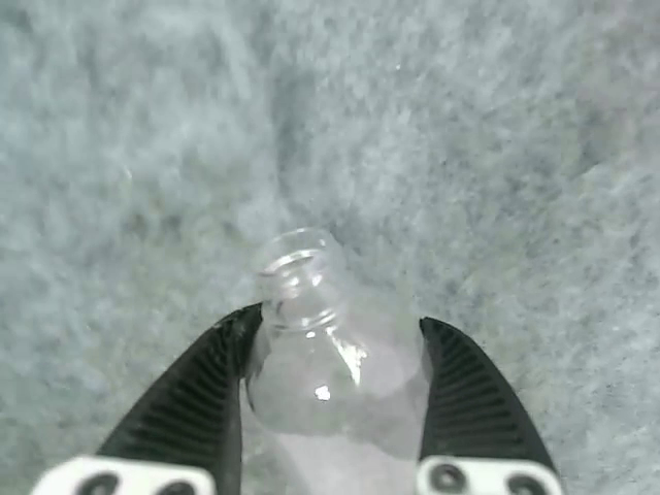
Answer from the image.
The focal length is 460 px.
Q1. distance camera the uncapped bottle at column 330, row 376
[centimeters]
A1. 12.4 cm

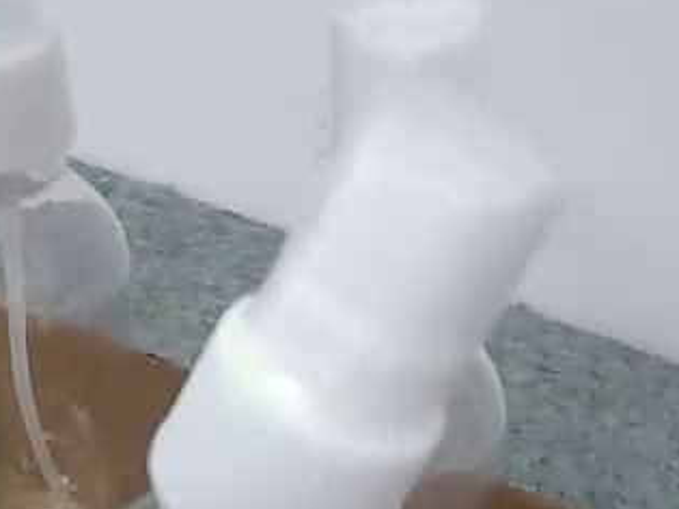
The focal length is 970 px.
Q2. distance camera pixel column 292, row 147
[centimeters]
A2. 41.0 cm

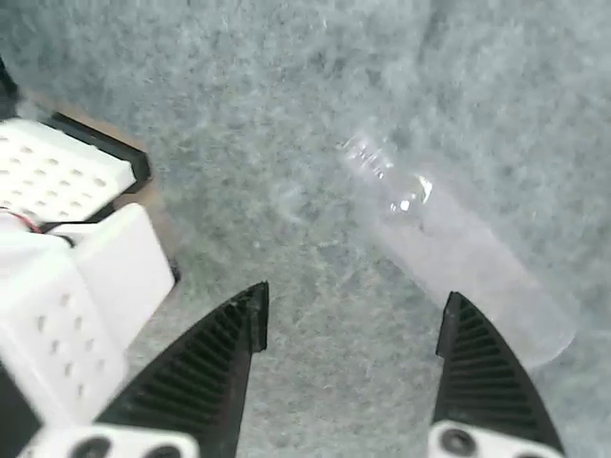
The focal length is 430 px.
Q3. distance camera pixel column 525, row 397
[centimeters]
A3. 8.6 cm

